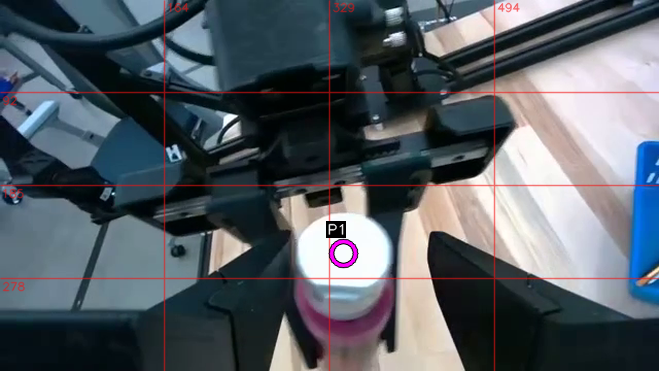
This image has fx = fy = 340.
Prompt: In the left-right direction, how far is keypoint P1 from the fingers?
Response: Left: 0.7 cm

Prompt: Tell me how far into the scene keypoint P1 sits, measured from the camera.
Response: 9.6 cm

